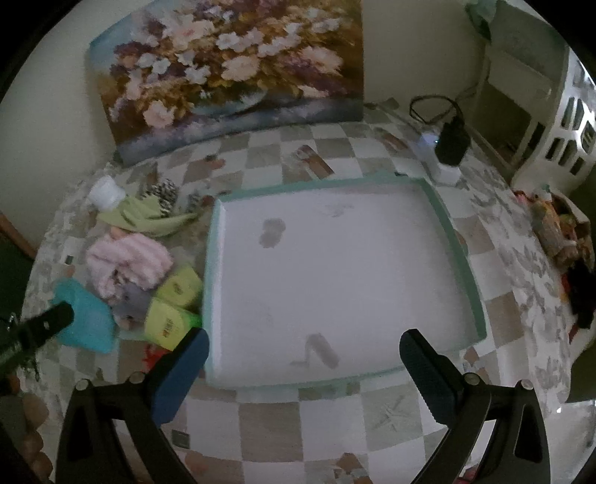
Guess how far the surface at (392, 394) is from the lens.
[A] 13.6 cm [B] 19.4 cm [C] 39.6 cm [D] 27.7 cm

B

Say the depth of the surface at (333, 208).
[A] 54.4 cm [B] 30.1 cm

B

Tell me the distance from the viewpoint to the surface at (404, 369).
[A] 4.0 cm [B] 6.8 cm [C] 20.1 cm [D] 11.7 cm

C

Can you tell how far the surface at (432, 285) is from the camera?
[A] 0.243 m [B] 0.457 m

A

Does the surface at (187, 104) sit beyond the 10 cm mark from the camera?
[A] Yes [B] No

A

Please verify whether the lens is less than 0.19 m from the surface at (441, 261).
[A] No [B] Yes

A

